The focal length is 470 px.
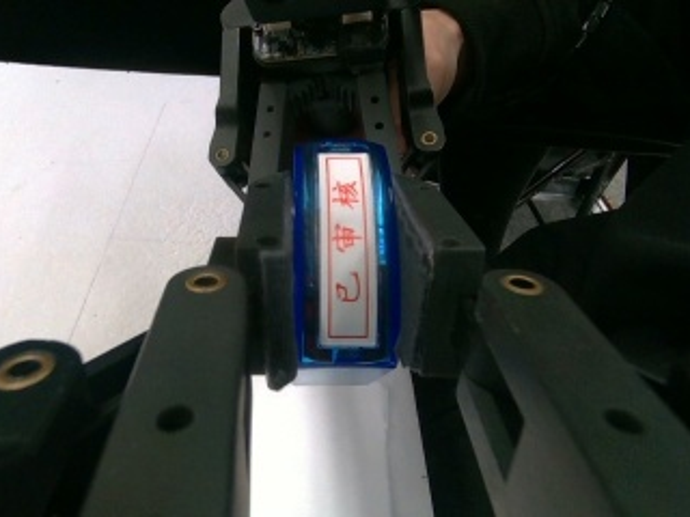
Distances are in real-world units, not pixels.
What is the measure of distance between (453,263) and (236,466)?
0.054m

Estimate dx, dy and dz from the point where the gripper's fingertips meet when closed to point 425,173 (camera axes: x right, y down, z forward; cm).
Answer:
(3.2, -2.5, 5.9)

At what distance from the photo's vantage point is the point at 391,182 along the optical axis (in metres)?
0.112

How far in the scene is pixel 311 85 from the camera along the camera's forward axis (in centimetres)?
17.4

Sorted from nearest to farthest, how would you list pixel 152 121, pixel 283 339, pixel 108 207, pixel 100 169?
pixel 283 339 < pixel 108 207 < pixel 100 169 < pixel 152 121

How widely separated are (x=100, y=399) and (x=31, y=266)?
0.919ft

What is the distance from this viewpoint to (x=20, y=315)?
265mm

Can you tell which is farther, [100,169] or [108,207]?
[100,169]

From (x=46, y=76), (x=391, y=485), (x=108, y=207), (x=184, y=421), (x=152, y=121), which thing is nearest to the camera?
(x=184, y=421)

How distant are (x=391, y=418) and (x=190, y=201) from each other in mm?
217

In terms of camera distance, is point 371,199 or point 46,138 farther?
point 46,138

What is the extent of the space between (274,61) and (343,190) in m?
0.085

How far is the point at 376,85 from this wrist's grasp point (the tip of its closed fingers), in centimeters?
8.6

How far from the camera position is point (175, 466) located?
46 millimetres

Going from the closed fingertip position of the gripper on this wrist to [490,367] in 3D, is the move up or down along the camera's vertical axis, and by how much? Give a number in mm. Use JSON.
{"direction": "down", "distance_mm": 23}

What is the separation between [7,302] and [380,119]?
25.5cm

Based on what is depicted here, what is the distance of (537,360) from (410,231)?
41 mm

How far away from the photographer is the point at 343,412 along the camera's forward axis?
0.255 meters

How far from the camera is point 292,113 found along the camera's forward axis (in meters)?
0.172

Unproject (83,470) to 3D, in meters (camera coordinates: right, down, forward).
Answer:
(-0.035, 0.028, 0.059)

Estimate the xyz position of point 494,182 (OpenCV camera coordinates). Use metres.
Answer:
(0.127, -0.065, 0.411)

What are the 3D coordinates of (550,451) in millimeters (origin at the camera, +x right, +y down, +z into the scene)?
(24, 23, 57)

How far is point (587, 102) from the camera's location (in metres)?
0.344

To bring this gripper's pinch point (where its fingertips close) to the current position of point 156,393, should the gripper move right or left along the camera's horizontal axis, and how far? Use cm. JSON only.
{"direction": "left", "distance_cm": 1.8}

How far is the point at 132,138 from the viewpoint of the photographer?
1.298 feet

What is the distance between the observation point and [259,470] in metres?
0.228
